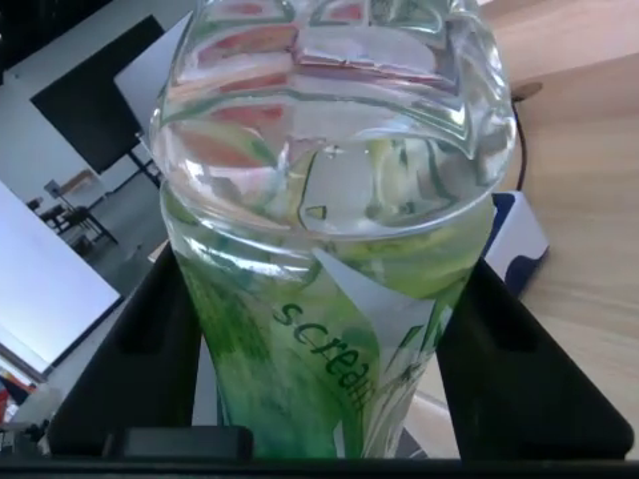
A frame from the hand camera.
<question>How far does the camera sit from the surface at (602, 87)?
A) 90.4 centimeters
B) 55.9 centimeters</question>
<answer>B) 55.9 centimeters</answer>
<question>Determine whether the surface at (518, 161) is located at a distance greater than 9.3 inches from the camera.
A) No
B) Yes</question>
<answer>B) Yes</answer>
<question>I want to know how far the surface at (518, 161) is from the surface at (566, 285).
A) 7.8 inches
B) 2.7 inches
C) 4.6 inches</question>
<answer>A) 7.8 inches</answer>
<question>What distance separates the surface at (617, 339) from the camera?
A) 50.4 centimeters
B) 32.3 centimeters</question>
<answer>B) 32.3 centimeters</answer>
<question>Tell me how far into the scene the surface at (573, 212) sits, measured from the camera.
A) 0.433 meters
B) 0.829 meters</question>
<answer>A) 0.433 meters</answer>
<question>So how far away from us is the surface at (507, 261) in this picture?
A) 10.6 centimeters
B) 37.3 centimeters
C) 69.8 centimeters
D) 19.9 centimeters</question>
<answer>B) 37.3 centimeters</answer>
